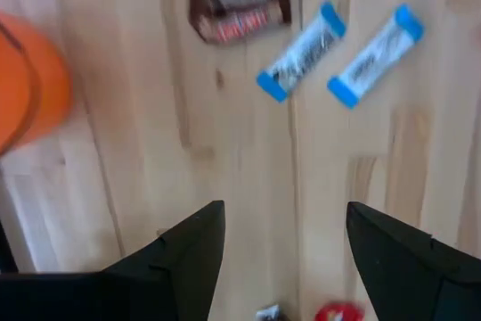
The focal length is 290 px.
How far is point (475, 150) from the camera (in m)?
0.303
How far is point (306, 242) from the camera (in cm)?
33.9
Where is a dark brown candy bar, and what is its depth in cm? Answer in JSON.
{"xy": [225, 20], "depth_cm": 25.7}
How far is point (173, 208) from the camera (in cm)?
33.0
